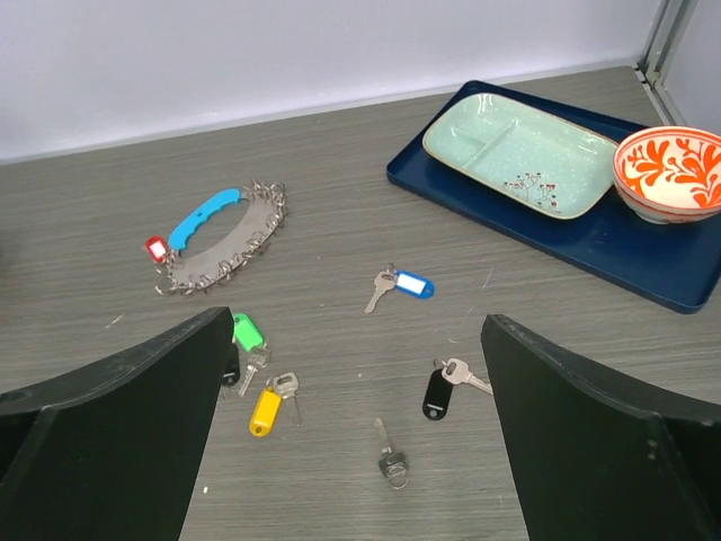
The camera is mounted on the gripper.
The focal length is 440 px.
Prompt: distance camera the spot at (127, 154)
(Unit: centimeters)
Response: 69.1

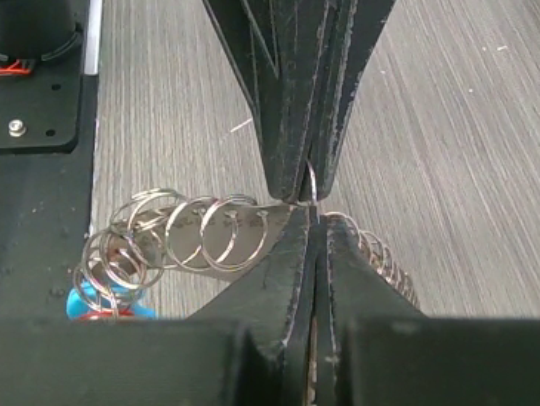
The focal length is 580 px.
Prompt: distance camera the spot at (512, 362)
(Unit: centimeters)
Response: 3.3

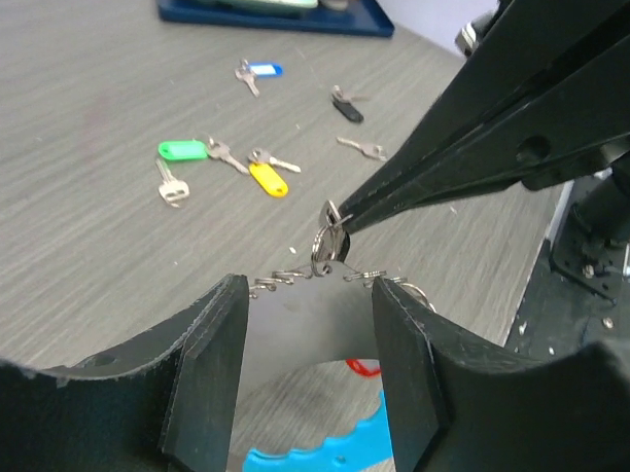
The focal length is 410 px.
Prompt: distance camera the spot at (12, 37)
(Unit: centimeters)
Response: 44.3

